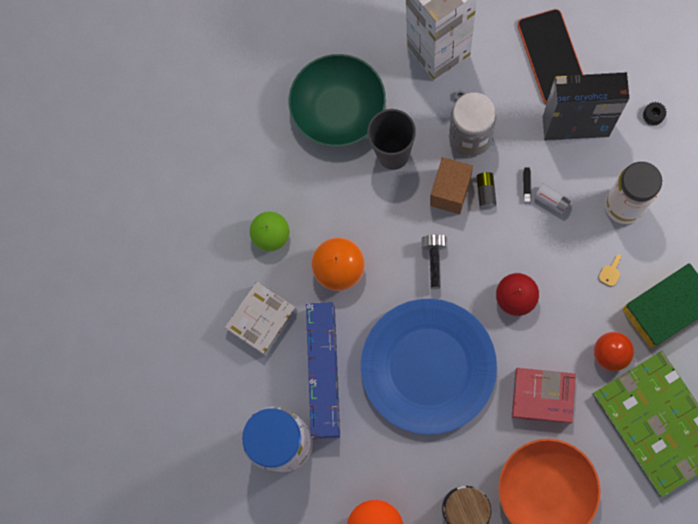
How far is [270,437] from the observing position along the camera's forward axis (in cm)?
144.7

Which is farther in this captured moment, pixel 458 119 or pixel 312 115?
pixel 312 115

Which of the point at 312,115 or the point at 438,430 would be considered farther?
the point at 312,115

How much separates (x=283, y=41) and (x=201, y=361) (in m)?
0.52

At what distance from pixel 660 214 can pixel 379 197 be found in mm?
423

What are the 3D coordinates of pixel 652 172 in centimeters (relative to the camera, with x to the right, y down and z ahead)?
(42.1, -12.4, 149.6)

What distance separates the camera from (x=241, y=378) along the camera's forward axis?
63.43 inches

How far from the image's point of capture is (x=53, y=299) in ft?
5.43

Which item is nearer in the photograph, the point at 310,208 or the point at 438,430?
the point at 438,430

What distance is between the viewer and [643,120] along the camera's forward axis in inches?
65.11

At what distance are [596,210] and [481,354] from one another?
282mm

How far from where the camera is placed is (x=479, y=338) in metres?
1.59

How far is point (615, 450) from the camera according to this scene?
61.19 inches

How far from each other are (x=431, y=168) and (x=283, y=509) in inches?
22.00

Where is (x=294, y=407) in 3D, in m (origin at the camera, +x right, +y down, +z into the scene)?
(-0.081, 0.215, 1.597)

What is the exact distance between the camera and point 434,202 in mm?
1618

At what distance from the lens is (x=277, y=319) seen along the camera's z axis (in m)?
1.60
